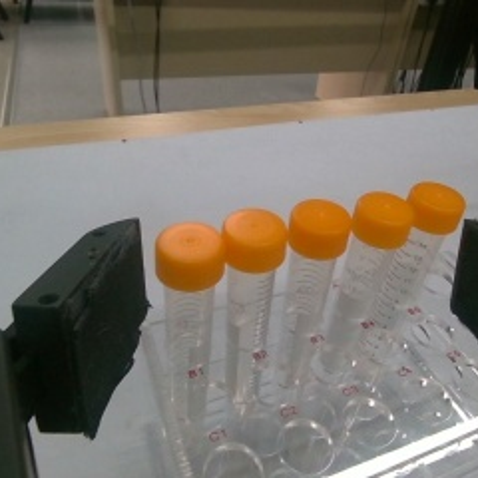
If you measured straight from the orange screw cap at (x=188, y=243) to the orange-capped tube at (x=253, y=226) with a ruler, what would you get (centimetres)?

In the real scene, the orange screw cap at (x=188, y=243) and the orange-capped tube at (x=253, y=226) are separated by 2.2 centimeters, point to point.

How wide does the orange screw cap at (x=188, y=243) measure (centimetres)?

The physical width of the orange screw cap at (x=188, y=243) comes out to 1.9 centimeters.

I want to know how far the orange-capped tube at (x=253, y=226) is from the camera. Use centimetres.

Seen from the camera, the orange-capped tube at (x=253, y=226) lies at a depth of 13.7 centimeters.

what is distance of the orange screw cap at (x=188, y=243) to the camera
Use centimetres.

The range from the camera to the orange screw cap at (x=188, y=243) is 12.7 centimeters.

